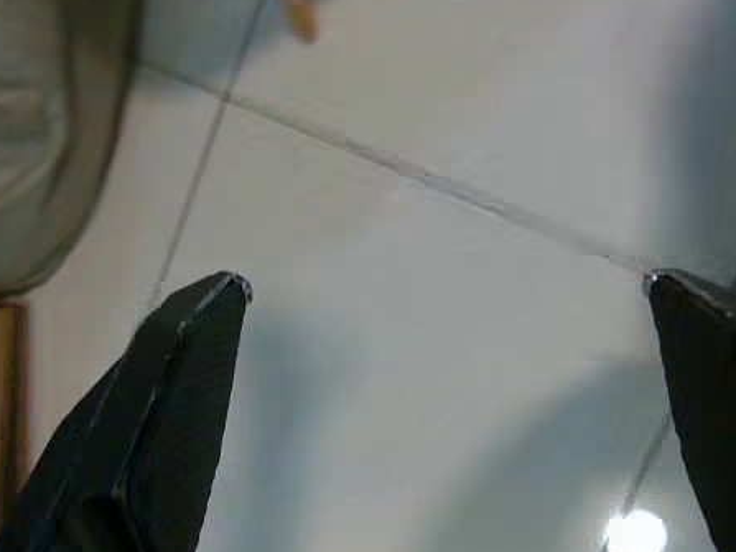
Can you see whether pixel 35,157 or pixel 140,66 is farther from the camera? -> pixel 140,66
Estimate depth: pixel 117,524. (Unit: cm) Digits only. -> 7.2
Which is nearer to the camera, would you say: pixel 196,149 or pixel 65,145? -> pixel 65,145
Distance of pixel 35,157 relative to pixel 196,149, in cm? Digits only. -> 18.6
In the actual world, pixel 140,66 is how far from pixel 65,145, in cm? Digits only. -> 18.2
What's the spatial distance between pixel 96,453 and pixel 53,111, in cm? Digits only. -> 70.0
